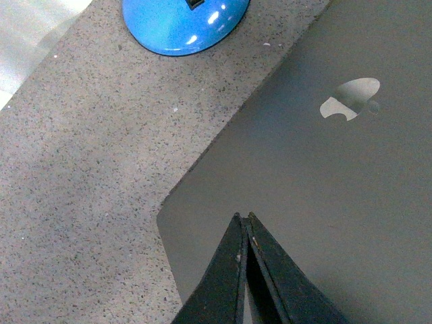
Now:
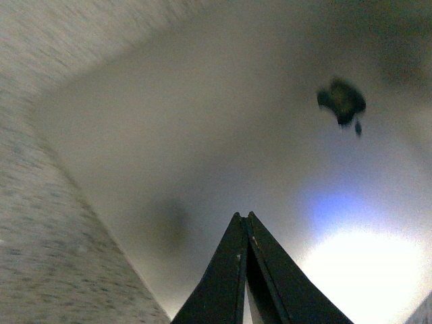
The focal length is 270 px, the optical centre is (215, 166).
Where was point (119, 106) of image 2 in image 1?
[197, 202]
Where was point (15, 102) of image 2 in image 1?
[137, 215]
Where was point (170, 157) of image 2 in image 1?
hidden
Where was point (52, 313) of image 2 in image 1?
out of view
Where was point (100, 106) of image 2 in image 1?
[185, 205]
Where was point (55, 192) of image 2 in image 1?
[176, 268]
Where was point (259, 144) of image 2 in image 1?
[299, 206]
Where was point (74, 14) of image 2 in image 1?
[151, 141]
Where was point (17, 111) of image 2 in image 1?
[139, 220]
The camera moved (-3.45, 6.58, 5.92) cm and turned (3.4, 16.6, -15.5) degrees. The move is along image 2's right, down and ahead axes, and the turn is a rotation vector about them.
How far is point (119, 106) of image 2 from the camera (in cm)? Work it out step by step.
In image 1: (197, 202)
Lens distortion: small
Corrected for the turn = (197, 202) rotated by (-3.4, -16.6, 15.5) degrees = (103, 204)
Shift in y = 204 − 106 = 98 px
Pixels from centre = 204 − 166 = 38 px
Depth = (focal length × move down − pixels from centre × move ahead) / shift = (270 × 6.58 − 38 × 5.92) / 98 = (1776.6 − 224.96) / 98 = 1551.64 / 98 = 15.8 cm
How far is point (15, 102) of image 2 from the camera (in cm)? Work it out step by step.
In image 1: (137, 215)
Lens distortion: small
Corrected for the turn = (137, 215) rotated by (-3.4, -16.6, 15.5) degrees = (26, 202)
Shift in y = 202 − 102 = 100 px
Pixels from centre = 202 − 166 = 36 px
Depth = (focal length × move down − pixels from centre × move ahead) / shift = (270 × 6.58 − 36 × 5.92) / 100 = (1776.6 − 213.12) / 100 = 1563.48 / 100 = 15.6 cm
